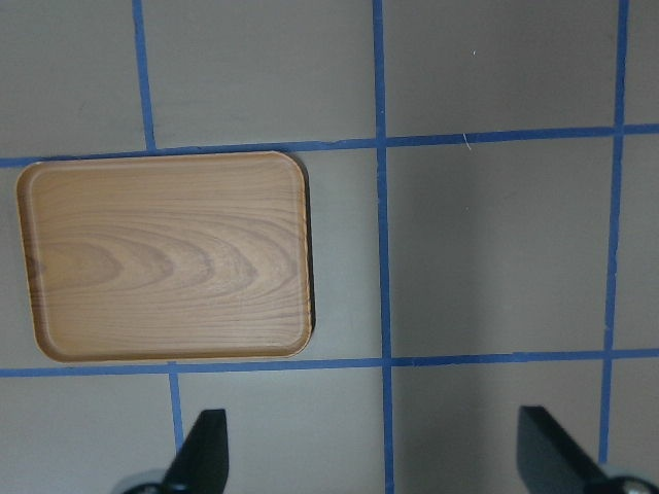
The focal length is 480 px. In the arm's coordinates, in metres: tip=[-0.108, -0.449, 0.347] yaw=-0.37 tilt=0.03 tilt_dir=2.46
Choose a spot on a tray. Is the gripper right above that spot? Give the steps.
Tray: at (172, 257)
Going straight down, the gripper lands at: (355, 266)
Error right in the picture: about -0.200 m
Error up in the picture: about 0.015 m
Picture right, in the arm's axes = (cos(yaw), sin(yaw)) = (cos(-0.37), sin(-0.37)) = (0.932, -0.362)
Picture up, in the arm's axes = (-sin(yaw), cos(yaw)) = (0.362, 0.932)
Move = error right * picture right + error up * picture up = -0.200 * (0.932, -0.362) + 0.015 * (0.362, 0.932) = (-0.181, 0.086) m
Target = tip + move = (-0.108, -0.449) + (-0.181, 0.086) = (-0.289, -0.363) m
Distance to move = sqrt((-0.181)^2 + 0.086^2) = 0.200 m
Lined up (within 0.02 m)? 0.200 >= 0.02, so no
